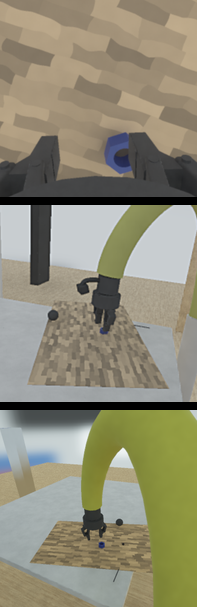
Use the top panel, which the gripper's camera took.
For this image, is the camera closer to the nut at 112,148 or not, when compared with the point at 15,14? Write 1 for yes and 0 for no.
0
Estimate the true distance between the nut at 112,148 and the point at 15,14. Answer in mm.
116 mm
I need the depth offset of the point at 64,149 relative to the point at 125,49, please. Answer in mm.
22 mm
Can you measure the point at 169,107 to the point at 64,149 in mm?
89 mm
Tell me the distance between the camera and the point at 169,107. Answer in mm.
159 mm
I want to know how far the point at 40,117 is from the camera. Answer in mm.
153 mm
